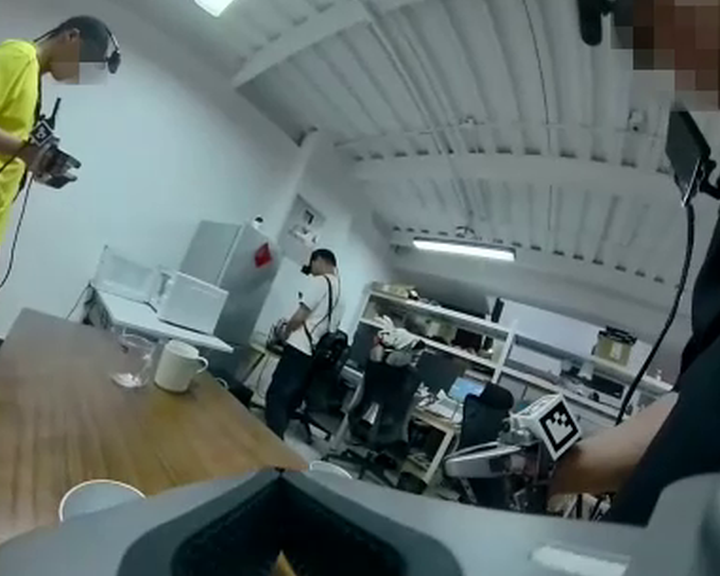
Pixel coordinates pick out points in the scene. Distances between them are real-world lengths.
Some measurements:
- Distance between the spot at pixel (40, 412) and the spot at pixel (482, 299) please
Reply in plain English.
- Best guess: 5.03 m.
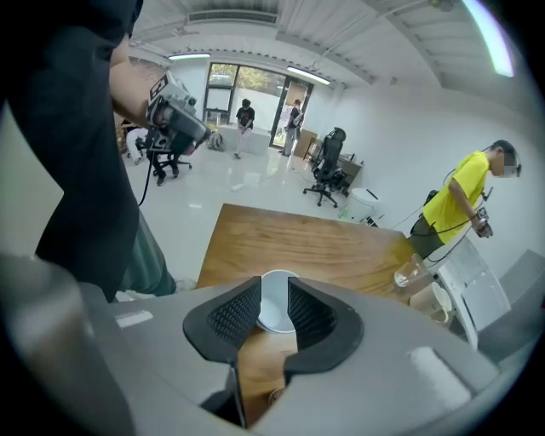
- Distance between the spot at pixel (304, 164) and the spot at pixel (222, 160) please
Reply in plain English.
- Best guess: 2.38 m.
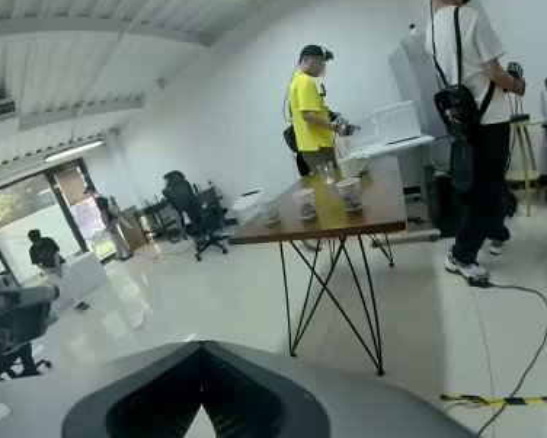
- Distance between the table at pixel (330, 224) and the spot at pixel (152, 38) please
Reply in plain English.
- Best guess: 2.84 m.
